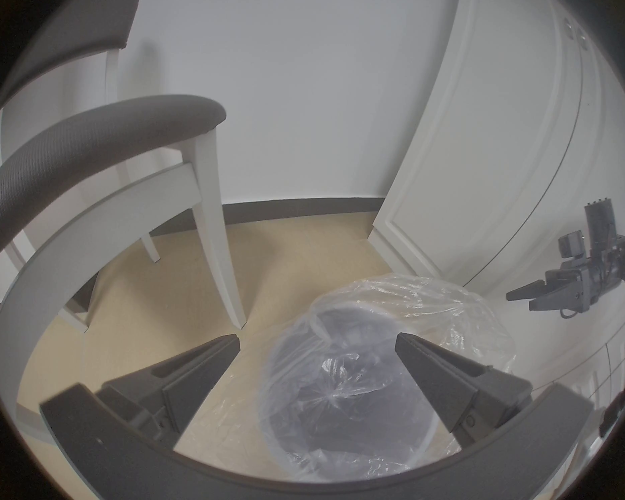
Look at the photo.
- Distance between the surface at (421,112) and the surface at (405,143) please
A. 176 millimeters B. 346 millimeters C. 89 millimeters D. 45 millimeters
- A.
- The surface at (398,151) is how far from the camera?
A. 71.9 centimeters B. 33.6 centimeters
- A.
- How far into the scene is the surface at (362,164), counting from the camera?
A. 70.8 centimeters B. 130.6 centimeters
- A.
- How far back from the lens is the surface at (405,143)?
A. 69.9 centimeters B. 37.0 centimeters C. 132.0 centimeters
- A.
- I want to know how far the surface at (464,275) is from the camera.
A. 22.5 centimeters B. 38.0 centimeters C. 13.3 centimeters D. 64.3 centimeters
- B.
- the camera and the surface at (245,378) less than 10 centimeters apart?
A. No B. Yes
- A.
